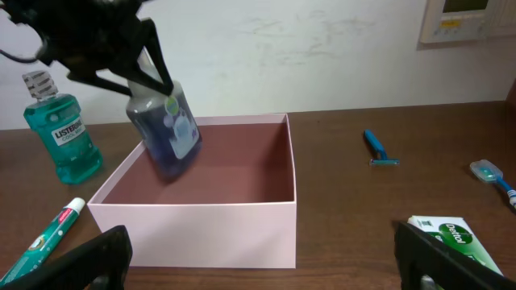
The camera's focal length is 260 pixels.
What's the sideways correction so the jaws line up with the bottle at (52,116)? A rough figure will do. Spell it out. Left three hundred one millimetres.
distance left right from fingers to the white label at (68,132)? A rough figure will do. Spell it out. Left two hundred ninety-two millimetres.
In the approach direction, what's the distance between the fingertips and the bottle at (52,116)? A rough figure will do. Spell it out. Two hundred ninety millimetres.
